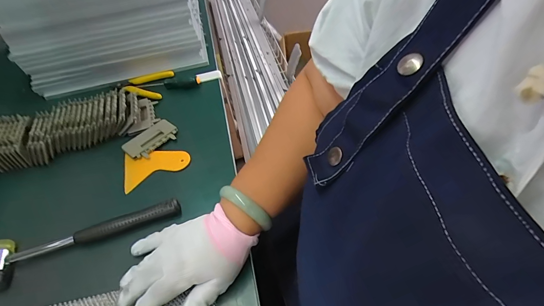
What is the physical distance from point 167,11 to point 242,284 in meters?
0.48

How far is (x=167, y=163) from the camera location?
1.491ft

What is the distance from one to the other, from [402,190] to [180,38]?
1.735ft

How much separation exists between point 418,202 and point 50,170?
53.4 cm

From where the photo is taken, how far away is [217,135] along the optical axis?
549mm

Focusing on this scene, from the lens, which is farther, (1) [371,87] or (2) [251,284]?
(2) [251,284]

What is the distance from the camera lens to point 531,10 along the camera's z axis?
133 mm

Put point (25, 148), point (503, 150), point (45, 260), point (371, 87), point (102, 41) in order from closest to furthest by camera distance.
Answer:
point (503, 150)
point (371, 87)
point (45, 260)
point (25, 148)
point (102, 41)

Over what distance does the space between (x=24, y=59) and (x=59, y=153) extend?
215mm

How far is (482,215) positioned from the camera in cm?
13.0

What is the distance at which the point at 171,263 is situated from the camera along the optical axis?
0.31 metres

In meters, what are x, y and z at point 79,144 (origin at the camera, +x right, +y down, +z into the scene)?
(-0.317, -0.015, 0.485)

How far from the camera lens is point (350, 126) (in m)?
0.22

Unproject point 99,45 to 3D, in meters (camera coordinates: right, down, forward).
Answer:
(-0.325, -0.203, 0.563)

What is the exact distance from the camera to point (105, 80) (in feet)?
1.97

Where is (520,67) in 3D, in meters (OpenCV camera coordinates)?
(0.106, -0.037, 0.135)

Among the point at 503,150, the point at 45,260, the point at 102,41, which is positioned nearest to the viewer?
the point at 503,150

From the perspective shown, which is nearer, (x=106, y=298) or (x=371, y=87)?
(x=371, y=87)

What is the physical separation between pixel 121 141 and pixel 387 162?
0.45 m

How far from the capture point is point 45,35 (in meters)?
0.54

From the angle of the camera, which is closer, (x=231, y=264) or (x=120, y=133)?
(x=231, y=264)

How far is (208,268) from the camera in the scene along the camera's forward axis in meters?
0.31

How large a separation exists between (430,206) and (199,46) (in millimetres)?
545
